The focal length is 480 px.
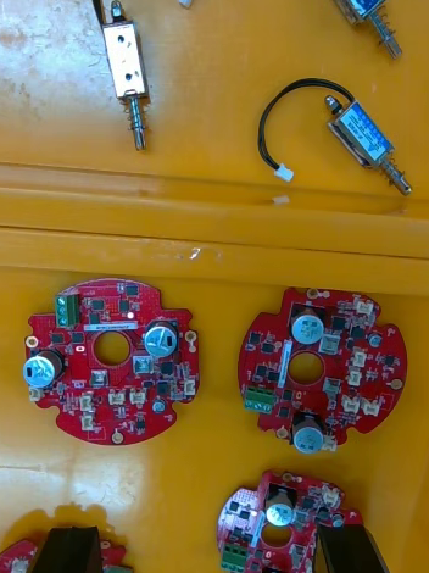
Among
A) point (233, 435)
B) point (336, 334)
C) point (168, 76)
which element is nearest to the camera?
point (168, 76)

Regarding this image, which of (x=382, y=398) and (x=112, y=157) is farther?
(x=382, y=398)

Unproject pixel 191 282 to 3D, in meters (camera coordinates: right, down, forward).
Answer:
(-0.012, -0.002, 0.255)

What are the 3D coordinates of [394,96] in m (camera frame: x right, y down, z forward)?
(0.087, -0.092, 0.237)

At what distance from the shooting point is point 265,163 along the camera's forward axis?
241 millimetres

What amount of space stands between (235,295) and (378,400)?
0.098 m

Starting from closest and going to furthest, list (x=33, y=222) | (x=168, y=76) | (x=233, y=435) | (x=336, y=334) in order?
(x=33, y=222) → (x=168, y=76) → (x=336, y=334) → (x=233, y=435)

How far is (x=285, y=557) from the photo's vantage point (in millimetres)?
293

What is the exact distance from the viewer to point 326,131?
23.9 cm

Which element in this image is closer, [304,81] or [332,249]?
[332,249]

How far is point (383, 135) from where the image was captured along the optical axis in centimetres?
22.7

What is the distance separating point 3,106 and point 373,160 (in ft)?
0.580

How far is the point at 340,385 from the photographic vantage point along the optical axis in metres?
0.260

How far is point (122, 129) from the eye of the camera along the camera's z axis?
0.234 m

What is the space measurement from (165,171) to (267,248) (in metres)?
0.082

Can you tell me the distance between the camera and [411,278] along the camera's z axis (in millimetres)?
192

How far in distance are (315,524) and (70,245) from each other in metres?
0.223

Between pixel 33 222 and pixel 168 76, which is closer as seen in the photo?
pixel 33 222

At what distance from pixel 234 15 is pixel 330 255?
0.123 m

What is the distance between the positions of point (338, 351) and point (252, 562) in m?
0.152

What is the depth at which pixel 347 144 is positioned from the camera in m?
0.237

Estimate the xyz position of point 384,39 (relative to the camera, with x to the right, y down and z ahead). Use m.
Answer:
(0.077, -0.111, 0.222)

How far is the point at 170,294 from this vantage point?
0.256 metres
